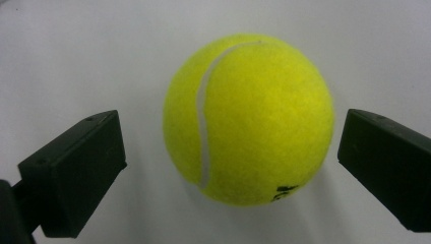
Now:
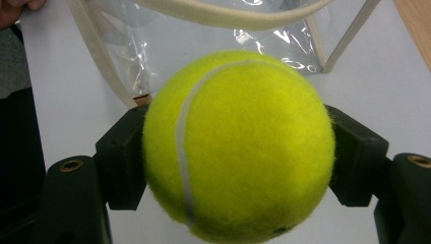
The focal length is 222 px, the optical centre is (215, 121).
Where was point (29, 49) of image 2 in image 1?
out of view
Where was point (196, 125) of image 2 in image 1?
moved
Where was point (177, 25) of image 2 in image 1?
out of view
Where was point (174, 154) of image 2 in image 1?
moved
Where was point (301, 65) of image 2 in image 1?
out of view
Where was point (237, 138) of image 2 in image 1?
moved
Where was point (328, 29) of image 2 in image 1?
out of view
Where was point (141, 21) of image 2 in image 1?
out of view
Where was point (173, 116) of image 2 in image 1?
moved
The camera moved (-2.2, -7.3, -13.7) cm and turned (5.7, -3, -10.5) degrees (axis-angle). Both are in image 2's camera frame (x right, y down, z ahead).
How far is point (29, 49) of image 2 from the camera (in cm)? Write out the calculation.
Match in image 1: out of view, so can't triangulate
Estimated depth ~ 31.8 cm
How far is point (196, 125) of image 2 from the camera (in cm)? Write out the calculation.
Match in image 1: it moved, so can't triangulate
Estimated depth ~ 6.3 cm
